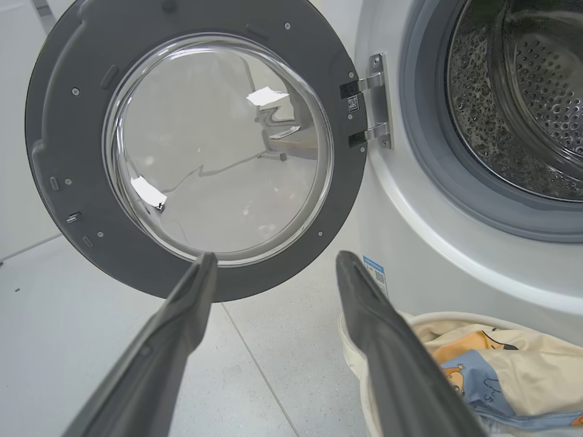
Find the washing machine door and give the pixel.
column 71, row 151

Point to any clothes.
column 503, row 369

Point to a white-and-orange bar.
I can't find the white-and-orange bar in this picture.

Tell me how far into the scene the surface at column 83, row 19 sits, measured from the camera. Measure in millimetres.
304 millimeters

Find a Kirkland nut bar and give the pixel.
I don't see any Kirkland nut bar in this image.

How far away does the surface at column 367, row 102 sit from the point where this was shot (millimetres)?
479 millimeters

